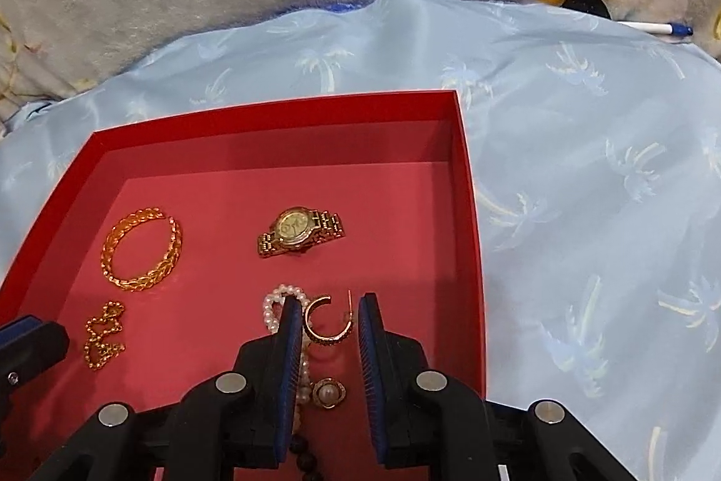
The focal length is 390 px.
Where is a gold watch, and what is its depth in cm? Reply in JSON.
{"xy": [299, 229], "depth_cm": 18.9}
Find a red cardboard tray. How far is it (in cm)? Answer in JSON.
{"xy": [379, 161], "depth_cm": 22.1}
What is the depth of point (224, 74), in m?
0.29
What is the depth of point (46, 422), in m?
0.15
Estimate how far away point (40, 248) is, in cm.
19.0
